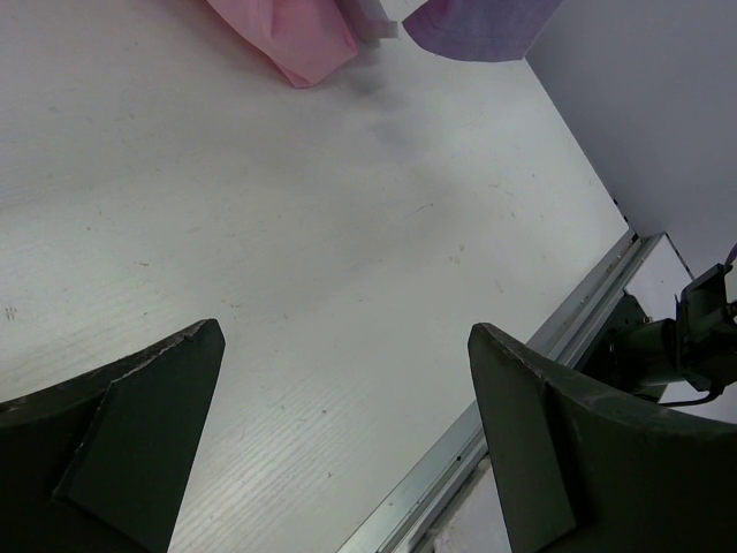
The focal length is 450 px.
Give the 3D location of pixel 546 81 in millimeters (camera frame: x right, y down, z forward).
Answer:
(280, -299, 672)

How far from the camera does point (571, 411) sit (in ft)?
0.26

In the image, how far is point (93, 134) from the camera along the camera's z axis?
0.27 meters

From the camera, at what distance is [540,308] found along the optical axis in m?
0.45

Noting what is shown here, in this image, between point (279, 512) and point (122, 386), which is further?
point (279, 512)

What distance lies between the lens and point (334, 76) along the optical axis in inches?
15.65

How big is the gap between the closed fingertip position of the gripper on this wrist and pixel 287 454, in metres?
0.15

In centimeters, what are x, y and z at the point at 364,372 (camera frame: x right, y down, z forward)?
(0.3, 6.3, 31.3)

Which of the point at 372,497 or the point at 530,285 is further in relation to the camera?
the point at 530,285

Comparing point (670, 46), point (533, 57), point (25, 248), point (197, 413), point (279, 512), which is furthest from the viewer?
point (533, 57)

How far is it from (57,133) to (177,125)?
0.07 metres

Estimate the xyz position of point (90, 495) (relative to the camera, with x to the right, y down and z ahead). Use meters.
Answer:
(-0.048, 0.038, 0.080)

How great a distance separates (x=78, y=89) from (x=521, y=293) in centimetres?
38.9

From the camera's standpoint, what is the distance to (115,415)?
88 mm

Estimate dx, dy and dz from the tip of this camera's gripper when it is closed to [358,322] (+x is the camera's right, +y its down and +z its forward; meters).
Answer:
(0.005, 0.013, 0.175)

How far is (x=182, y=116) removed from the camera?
30.2cm

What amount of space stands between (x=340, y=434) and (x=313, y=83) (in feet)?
0.90

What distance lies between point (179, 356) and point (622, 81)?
2.315 ft

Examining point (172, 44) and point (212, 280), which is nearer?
point (212, 280)

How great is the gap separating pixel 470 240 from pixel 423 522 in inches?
9.56

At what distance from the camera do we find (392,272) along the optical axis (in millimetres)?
358

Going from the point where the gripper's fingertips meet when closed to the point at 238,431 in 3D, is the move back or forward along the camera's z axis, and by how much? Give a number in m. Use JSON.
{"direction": "forward", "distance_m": 0.106}

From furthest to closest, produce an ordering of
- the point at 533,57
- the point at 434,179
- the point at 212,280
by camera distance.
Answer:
1. the point at 533,57
2. the point at 434,179
3. the point at 212,280

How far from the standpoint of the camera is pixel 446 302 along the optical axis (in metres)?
0.38

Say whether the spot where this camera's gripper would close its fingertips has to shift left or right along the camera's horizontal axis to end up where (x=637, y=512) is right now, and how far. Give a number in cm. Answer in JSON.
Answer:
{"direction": "right", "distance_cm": 4.4}

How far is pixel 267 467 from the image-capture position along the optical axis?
257mm

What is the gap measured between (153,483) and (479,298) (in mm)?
339
